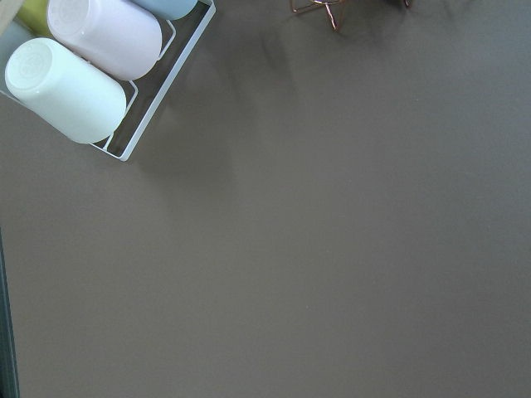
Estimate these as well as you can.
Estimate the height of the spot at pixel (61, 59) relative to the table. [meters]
0.157 m
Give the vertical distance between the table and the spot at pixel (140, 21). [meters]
0.115 m
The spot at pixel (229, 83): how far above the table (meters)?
0.000 m
